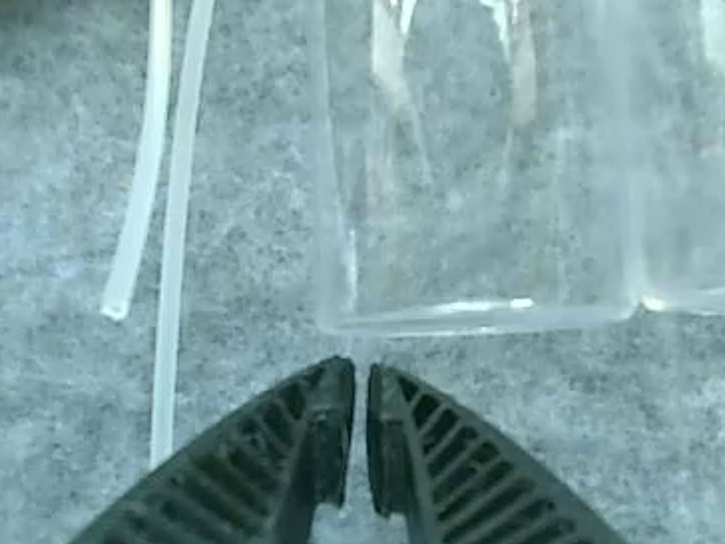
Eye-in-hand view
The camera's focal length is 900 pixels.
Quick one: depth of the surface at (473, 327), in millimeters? 138 mm
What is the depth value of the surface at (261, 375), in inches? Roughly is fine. 6 in
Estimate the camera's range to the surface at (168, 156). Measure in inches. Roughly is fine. 6 in
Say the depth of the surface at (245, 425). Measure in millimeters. 112 mm
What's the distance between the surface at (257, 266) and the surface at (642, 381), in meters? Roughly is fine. 0.06 m
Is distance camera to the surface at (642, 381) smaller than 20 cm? yes
